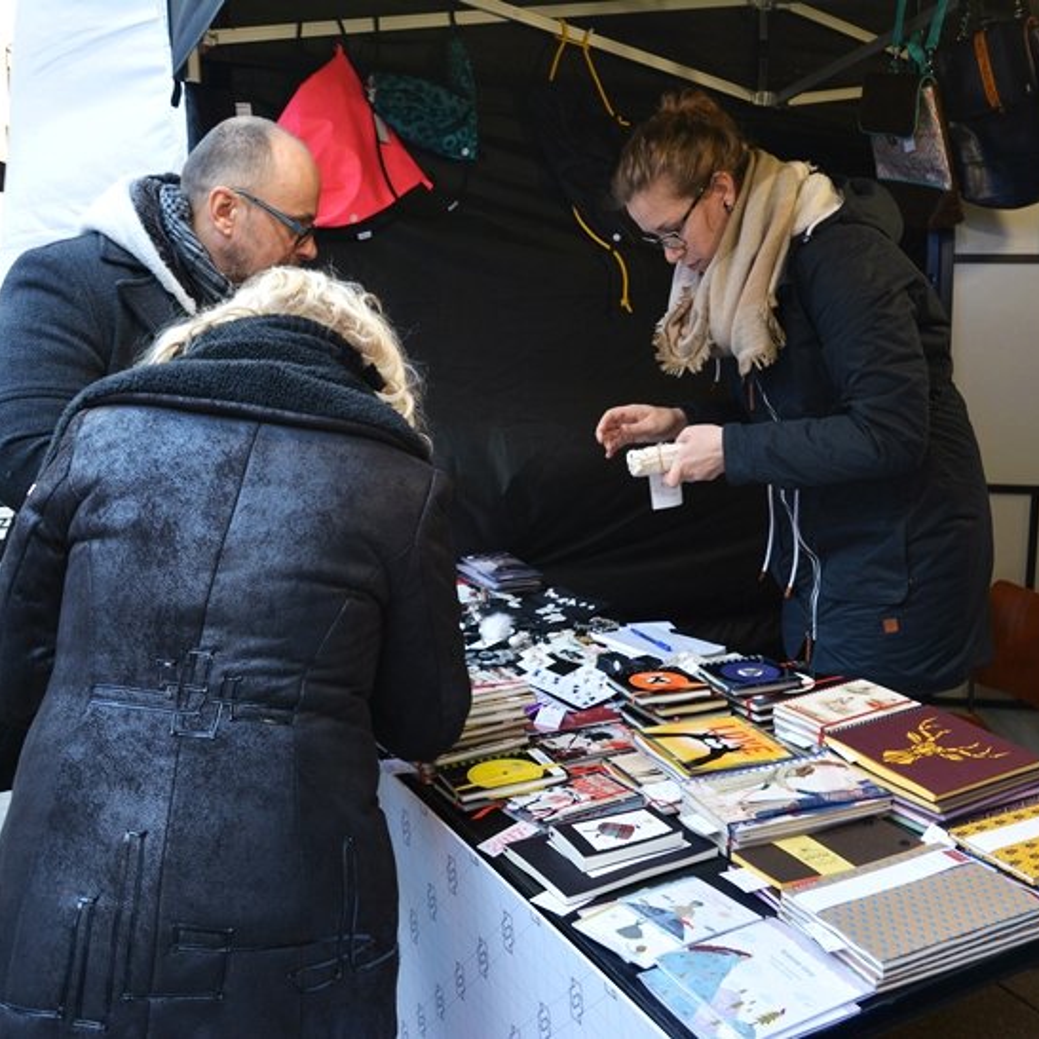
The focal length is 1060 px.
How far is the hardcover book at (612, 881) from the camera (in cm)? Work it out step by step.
Edges: (503, 854), (719, 853)
Physical size ≈ 25.9 cm
Size in the image = √((719 - 503)² + (854 - 853)²) = 216 px
Distance = focal length × physical size / size in the image = 1060 × 25.9 / 216 = 127.1 cm
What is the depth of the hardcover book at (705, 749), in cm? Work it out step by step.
Edges: (636, 732), (793, 756)
Physical size ≈ 23.3 cm
Size in the image = √((793 - 636)² + (756 - 732)²) = 159 px
Distance = focal length × physical size / size in the image = 1060 × 23.3 / 159 = 155.3 cm
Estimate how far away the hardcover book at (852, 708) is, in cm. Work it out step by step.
Edges: (776, 736), (899, 693)
Physical size ≈ 20.4 cm
Size in the image = √((899 - 776)² + (736 - 693)²) = 130 px
Distance = focal length × physical size / size in the image = 1060 × 20.4 / 130 = 166.3 cm
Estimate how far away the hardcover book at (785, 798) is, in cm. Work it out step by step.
Edges: (681, 820), (875, 782)
Physical size ≈ 25.7 cm
Size in the image = √((875 - 681)² + (820 - 782)²) = 198 px
Distance = focal length × physical size / size in the image = 1060 × 25.7 / 198 = 137.6 cm
